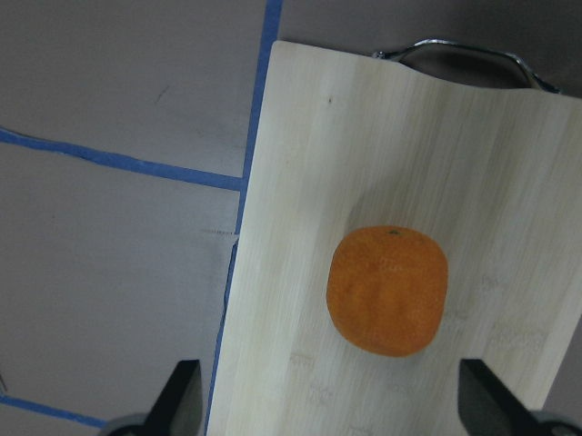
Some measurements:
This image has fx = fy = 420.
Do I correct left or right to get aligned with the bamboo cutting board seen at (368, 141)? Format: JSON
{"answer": "right"}
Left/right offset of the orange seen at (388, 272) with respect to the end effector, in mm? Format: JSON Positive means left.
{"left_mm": -39}
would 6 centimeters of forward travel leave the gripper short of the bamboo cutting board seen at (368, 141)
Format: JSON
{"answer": true}
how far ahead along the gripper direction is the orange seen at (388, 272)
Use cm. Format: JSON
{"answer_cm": 7.2}
